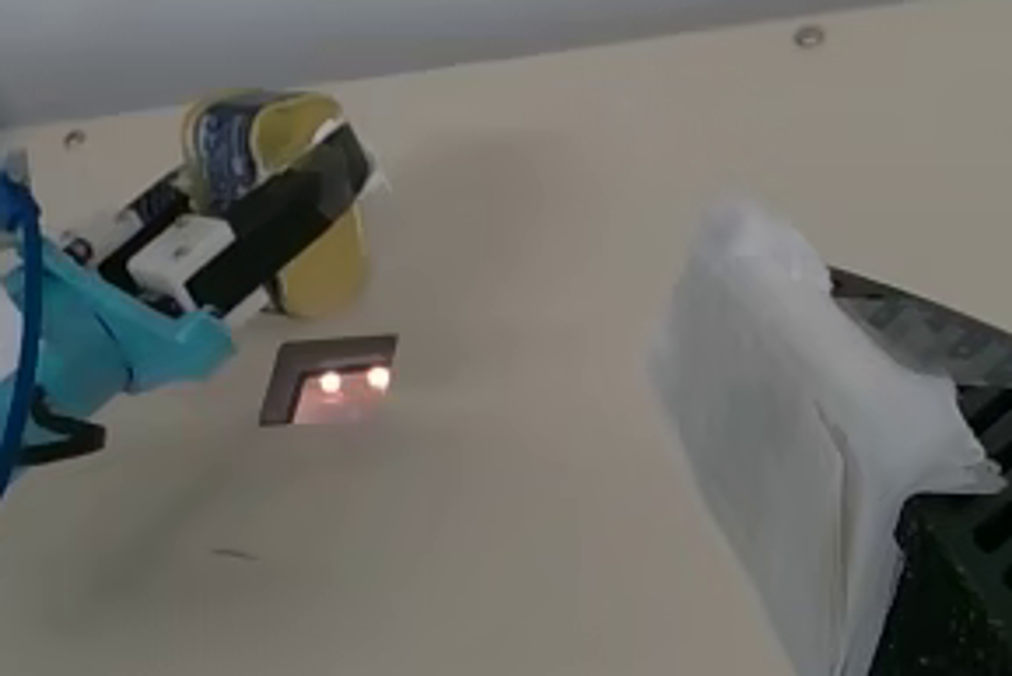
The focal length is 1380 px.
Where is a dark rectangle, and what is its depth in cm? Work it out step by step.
Pixel: (299, 369)
Endpoints: (271, 385), (390, 375)
Size in pixels = sqrt((390 - 271)^2 + (385 - 375)^2) = 119 px
Real size: about 5.8 cm
Distance = focal length * real size / size in pixels = 1380 * 5.8 / 119 = 67.3 cm
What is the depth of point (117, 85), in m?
0.898
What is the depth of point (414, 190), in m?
0.718
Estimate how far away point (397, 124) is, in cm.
75.9
